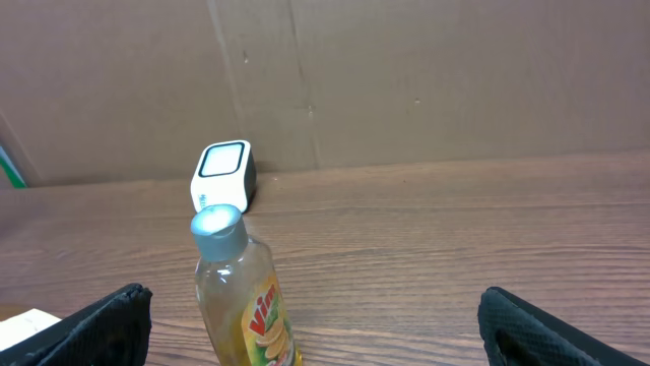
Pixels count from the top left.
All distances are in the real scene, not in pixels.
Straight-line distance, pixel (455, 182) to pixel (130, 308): 515 millimetres.
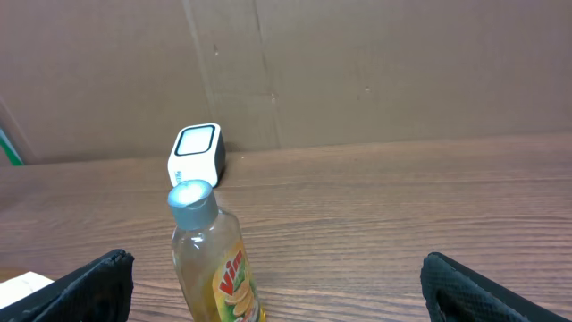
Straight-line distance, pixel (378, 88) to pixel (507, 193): 275 millimetres.
